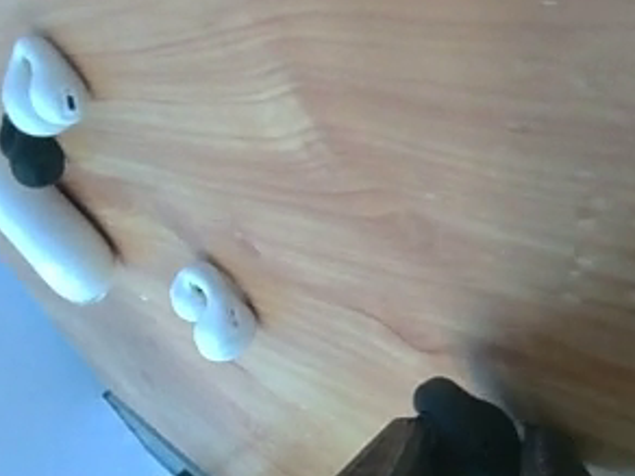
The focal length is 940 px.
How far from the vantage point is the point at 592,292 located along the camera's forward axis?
107 mm

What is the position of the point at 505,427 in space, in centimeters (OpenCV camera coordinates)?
(3.0, 3.0, 14.5)

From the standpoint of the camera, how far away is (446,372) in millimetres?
164

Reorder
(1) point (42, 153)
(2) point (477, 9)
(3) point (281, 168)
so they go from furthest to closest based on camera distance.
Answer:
1. (1) point (42, 153)
2. (3) point (281, 168)
3. (2) point (477, 9)

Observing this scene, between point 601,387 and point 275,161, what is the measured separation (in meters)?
0.073

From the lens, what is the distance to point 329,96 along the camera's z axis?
134 mm

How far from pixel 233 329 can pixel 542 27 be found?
0.168 meters

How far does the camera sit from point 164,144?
0.220 metres

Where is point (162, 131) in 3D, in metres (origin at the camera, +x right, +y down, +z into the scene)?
(-0.032, -0.022, 0.213)

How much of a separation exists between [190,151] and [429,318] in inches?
2.94

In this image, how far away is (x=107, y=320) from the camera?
54.9 centimetres

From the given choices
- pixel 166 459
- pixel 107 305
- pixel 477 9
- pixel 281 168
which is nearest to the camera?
pixel 477 9

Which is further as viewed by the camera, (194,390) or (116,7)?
(194,390)

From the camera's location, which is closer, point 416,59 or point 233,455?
point 416,59

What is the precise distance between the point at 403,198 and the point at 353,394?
101 mm

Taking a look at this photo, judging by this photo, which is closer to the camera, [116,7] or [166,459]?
[116,7]

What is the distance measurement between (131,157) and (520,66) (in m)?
0.171

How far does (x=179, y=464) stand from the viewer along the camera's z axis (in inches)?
32.02

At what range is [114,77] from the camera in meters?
0.218

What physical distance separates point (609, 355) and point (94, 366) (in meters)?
0.759

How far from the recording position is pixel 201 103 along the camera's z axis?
182 millimetres

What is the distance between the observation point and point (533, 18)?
0.285ft

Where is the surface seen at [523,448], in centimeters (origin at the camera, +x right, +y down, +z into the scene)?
(3.2, 3.3, 14.0)
